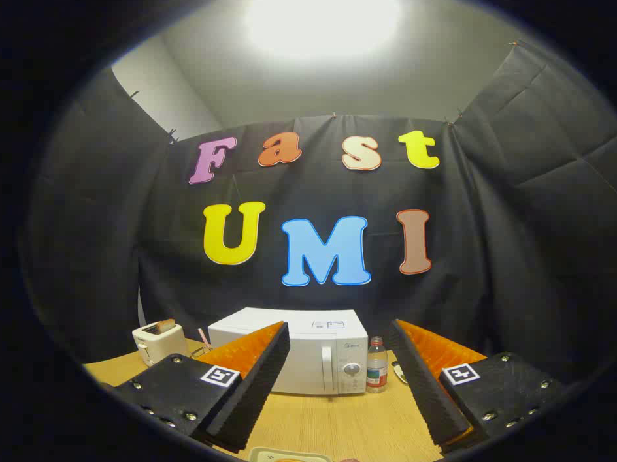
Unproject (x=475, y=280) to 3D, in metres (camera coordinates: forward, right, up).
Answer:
(0.630, 0.645, -0.220)

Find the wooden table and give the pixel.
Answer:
(343, 423)

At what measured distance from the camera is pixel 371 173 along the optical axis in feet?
2.86

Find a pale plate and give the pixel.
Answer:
(291,457)

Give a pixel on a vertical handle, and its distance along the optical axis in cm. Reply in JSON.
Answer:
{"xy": [327, 369], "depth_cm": 39.1}

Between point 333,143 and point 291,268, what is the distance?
2.243 ft

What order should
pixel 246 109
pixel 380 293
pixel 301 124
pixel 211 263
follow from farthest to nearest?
pixel 246 109
pixel 301 124
pixel 211 263
pixel 380 293

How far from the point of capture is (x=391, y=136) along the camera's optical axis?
3.019ft

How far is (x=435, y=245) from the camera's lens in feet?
2.44

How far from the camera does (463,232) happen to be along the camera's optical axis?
0.70 m

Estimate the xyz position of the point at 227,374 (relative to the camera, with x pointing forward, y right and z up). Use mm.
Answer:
(70, -40, -72)

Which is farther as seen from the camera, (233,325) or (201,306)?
(201,306)

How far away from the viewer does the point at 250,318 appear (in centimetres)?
55.8

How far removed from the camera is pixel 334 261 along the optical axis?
80.4 centimetres

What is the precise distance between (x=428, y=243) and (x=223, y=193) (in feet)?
3.15

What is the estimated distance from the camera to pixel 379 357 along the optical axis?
1.345ft

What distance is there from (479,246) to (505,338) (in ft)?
1.46

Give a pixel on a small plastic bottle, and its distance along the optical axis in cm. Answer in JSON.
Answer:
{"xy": [377, 366], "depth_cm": 39.9}

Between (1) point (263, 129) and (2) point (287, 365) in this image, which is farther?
(1) point (263, 129)

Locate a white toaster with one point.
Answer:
(159, 342)

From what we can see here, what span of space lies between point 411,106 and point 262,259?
227.9 cm

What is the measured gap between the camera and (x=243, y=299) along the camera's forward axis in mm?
835
